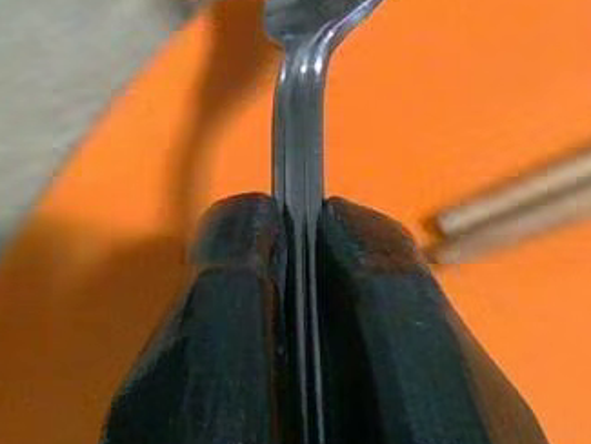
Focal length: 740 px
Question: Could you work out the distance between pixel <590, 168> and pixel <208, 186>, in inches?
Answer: 2.7

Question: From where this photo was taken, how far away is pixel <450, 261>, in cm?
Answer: 12.9

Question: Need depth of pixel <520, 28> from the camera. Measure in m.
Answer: 0.147

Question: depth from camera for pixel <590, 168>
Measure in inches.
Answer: 5.0

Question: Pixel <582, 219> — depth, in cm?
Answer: 12.7

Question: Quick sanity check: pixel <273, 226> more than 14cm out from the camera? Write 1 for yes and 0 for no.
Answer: 0

